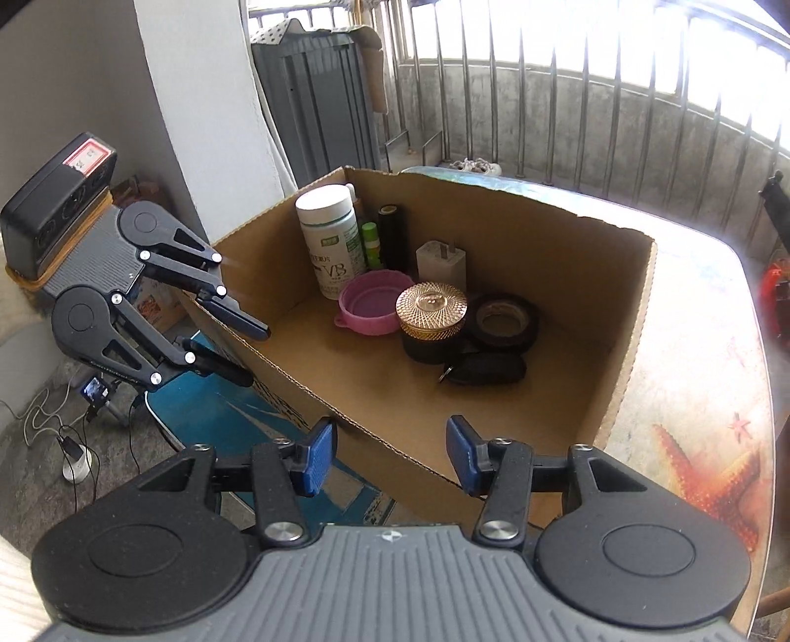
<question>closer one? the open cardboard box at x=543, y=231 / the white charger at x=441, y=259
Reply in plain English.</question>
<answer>Between the white charger at x=441, y=259 and the open cardboard box at x=543, y=231, the nearer to the camera turns out to be the open cardboard box.</answer>
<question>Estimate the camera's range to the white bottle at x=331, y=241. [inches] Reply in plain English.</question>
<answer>Along the camera's viewing axis, the white bottle at x=331, y=241 is 15.7 inches out.</answer>
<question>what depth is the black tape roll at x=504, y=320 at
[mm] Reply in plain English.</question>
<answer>From the viewpoint of this photo, the black tape roll at x=504, y=320 is 378 millimetres away.</answer>
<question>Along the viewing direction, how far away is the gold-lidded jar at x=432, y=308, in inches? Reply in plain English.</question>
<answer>Looking through the camera, the gold-lidded jar at x=432, y=308 is about 14.0 inches away.</answer>
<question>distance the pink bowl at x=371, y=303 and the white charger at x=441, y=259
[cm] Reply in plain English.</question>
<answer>A straight line from the pink bowl at x=371, y=303 to the white charger at x=441, y=259 would be 9.7 centimetres long.</answer>
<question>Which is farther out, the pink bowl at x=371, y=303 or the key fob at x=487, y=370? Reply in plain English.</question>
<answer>Looking at the pink bowl at x=371, y=303 and the key fob at x=487, y=370, the one further back is the pink bowl.</answer>
